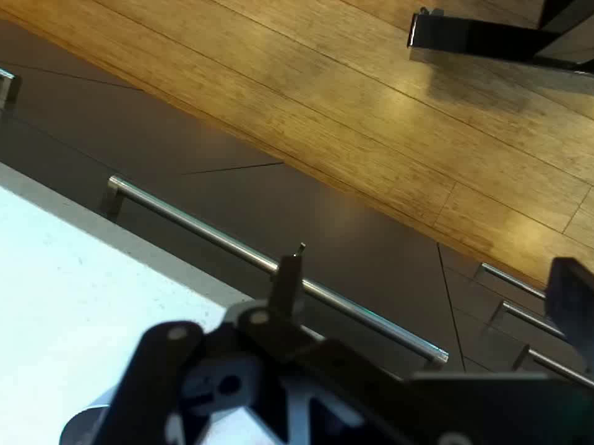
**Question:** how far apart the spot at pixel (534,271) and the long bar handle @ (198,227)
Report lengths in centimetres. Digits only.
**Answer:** 100.7

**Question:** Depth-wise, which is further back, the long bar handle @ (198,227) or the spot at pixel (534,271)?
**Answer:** spot at pixel (534,271)

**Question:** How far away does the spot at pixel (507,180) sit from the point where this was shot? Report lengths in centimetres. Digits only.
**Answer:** 111.0

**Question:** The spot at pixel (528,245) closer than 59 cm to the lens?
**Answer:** Nope

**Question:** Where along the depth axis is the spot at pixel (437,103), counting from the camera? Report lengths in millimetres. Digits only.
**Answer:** 1124

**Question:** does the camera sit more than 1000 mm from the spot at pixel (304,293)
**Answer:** Nope

